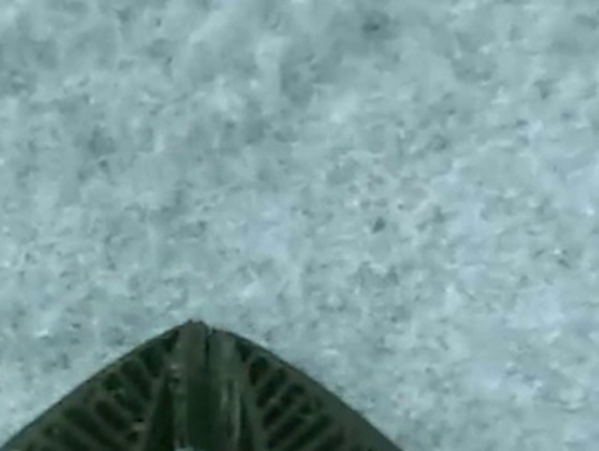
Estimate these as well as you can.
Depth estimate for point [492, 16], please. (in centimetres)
10.1 cm.

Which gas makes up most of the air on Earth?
Nitrogen

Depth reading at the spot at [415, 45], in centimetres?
10.2 cm.

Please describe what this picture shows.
A dark, ribbed gripper tip points up from the bottom edge over a speckled, pale blue-grey surface with nothing else on it.

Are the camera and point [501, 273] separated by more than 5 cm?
Yes.

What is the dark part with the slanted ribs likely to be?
Part of the gripper

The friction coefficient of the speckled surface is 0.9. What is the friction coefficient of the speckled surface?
0.9

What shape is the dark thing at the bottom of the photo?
It looks like a wide triangle with its tip pointing up.

